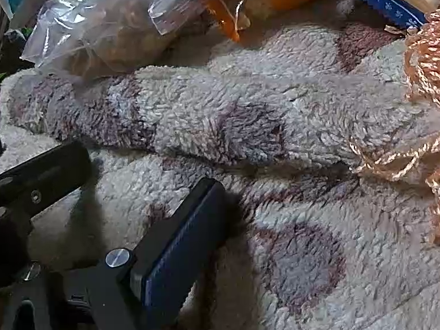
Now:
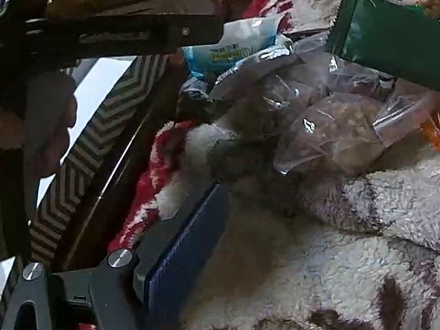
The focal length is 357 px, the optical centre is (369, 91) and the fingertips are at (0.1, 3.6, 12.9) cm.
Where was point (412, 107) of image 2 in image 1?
out of view
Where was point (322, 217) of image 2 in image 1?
[87, 131]
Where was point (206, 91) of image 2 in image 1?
[19, 27]
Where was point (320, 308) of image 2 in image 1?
[83, 258]
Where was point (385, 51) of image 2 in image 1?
out of view
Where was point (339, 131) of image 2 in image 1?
[108, 21]
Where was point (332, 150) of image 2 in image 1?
[95, 41]
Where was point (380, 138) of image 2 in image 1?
[154, 25]
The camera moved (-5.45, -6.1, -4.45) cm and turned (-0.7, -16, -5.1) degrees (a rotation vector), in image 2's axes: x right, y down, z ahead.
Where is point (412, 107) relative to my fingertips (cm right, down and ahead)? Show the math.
Same point in image 1: out of view, so can't triangulate
Estimated depth ≈ 19.1 cm
Right of the camera = (x − centre x) × depth / focal length = (412 − 369) × 19.1 / 357 = 2.3 cm
Down from the camera = (y − centre y) × depth / focal length = (107 − 91) × 19.1 / 357 = 0.9 cm
Offset = (right, down, depth) − fingertips = (2.3, 0.9, 19.1) − (0.1, 3.6, 12.9) = (2.2, -2.7, 6.2) cm
Between the fingers? no
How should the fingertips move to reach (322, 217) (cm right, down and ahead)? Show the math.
Same point in image 1: (87, 131)
Lens distortion: significant, but it mostly cancels in the depth
Without the rotation = (87, 131) rotated by (0.7, 16, 5.1) degrees = (221, 103)
Parallax in y = 103 − 217 = -114 px
Pixels from centre = 103 − 91 = 12 px
Depth = (focal length × move down − pixels from centre × move ahead) / parallax = (357 × (-6.1) − 12 × (-4.45)) / (-114) = (-2177.7 − (-53.4)) / (-114) = -2124.3 / (-114) = 18.6 cm
Right of the camera ≈ -2.6 cm
Down from the camera ≈ 6.9 cm
Offset = (right, down, depth) − fingertips = (-2.6, 6.9, 18.6) − (0.1, 3.6, 12.9) = (-2.7, 3.3, 5.7) cm
Between the fingers? no
